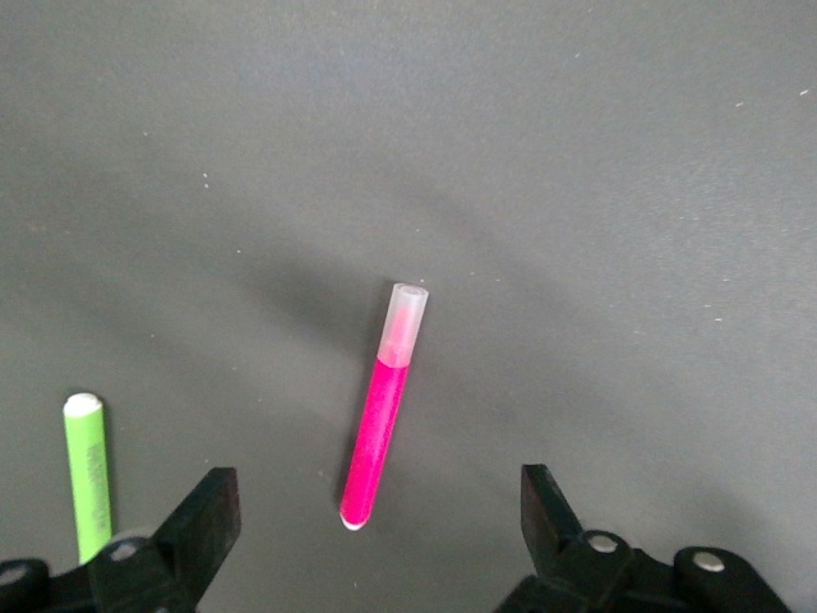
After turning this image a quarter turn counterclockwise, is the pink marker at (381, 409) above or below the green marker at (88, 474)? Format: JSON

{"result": "above"}

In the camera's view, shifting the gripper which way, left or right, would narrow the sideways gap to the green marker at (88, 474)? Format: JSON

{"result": "left"}

